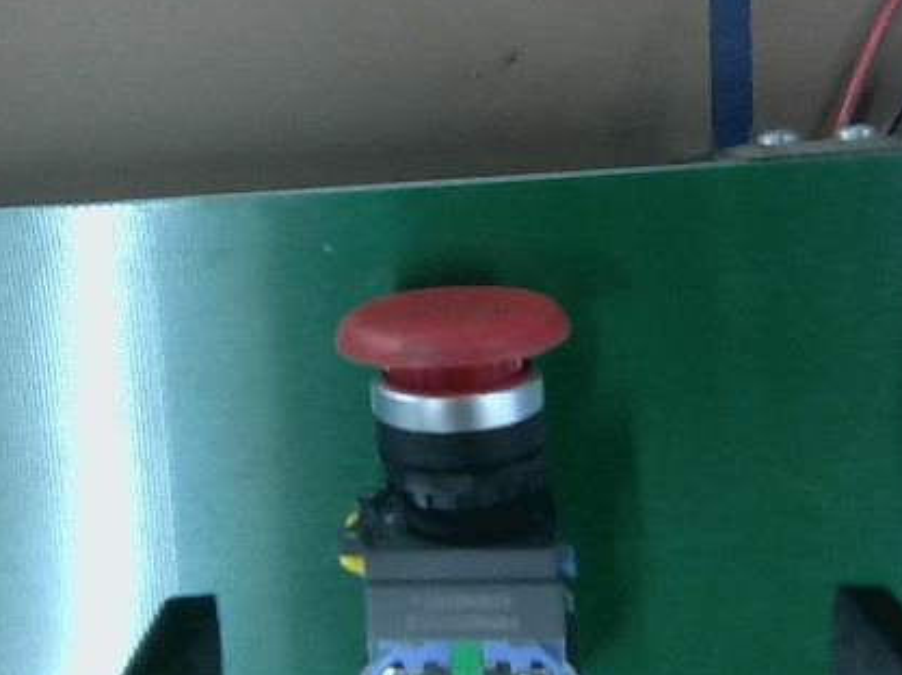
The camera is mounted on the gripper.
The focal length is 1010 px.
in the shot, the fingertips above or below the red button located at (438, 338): below
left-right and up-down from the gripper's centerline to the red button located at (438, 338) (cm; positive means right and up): (-1.3, +4.2)
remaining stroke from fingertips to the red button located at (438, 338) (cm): 1.4
